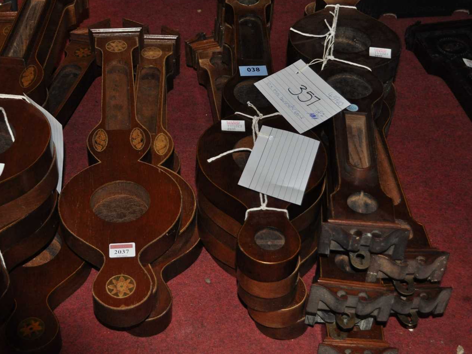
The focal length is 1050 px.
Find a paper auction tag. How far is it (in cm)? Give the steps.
Location: (301, 96)
Endpoints: (259, 80), (338, 112)
Span in pixels = sqrt((338 - 259)**2 + (112 - 80)**2) = 85 px
True span ~ 16.5 cm
Depth = focal length * true span / span in pixels = 1050 * 16.5 / 85 = 203.8 cm
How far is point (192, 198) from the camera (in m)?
1.986
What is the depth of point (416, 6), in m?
2.623
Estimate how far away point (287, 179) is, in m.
1.900
